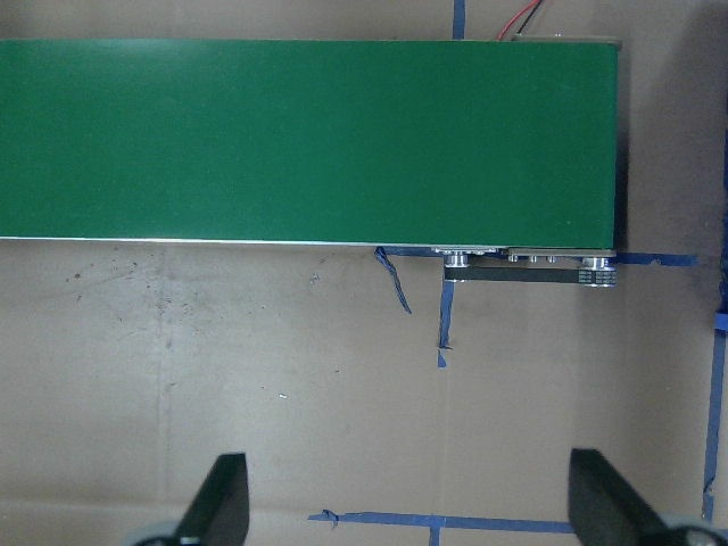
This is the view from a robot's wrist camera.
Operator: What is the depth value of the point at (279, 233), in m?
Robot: Close to 0.39 m.
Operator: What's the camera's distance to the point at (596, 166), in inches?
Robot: Around 15 in.
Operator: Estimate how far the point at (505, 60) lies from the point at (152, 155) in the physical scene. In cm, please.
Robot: ~27 cm
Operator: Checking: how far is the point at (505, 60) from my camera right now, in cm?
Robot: Somewhere near 38 cm.
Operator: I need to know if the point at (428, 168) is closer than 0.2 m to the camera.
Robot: no
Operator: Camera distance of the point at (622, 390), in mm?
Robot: 461 mm from the camera.
